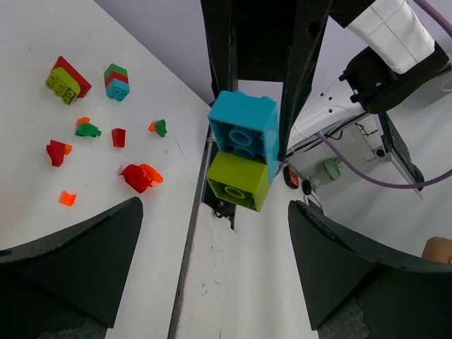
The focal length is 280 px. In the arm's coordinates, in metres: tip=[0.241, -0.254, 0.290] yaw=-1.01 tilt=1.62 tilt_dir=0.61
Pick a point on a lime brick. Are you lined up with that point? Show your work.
Lime brick: at (239, 180)
Going straight down, the gripper lands at: (37, 313)
Offset right in the picture ≈ 0.004 m
Offset up in the picture ≈ 0.010 m
Picture right, in the arm's axes = (cos(yaw), sin(yaw)) = (cos(-1.01), sin(-1.01)) = (0.532, -0.847)
Picture up, in the arm's axes = (-sin(yaw), cos(yaw)) = (0.847, 0.532)
Move = offset right · picture right + offset up · picture up = 0.004 · (0.532, -0.847) + 0.010 · (0.847, 0.532) = (0.011, 0.002) m
Target = tip + move = (0.241, -0.254) + (0.011, 0.002) = (0.252, -0.252) m
Length of the move = √(0.011² + 0.002²) = 0.011 m
Lined up (within 0.02 m)? 0.011 < 0.02, so yes
